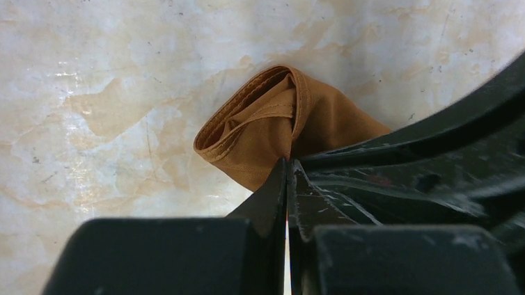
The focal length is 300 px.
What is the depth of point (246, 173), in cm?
15.1
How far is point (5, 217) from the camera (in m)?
0.16
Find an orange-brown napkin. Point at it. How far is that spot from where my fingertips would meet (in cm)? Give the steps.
Where the fingertips would meet: pixel (288, 167), depth ≈ 14.9 cm
Orange-brown napkin: pixel (288, 117), depth ≈ 14.8 cm
Forward = object depth − fingertip depth = 14.8 − 14.9 = -0.1 cm
Right of the fingertips ≈ 0.0 cm
Down from the fingertips ≈ -2.4 cm
Distance = √(forward² + right² + down²) = √((-0.1)² + 0.0² + (-2.4)²) = 2.4 cm
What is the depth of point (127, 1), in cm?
15.4
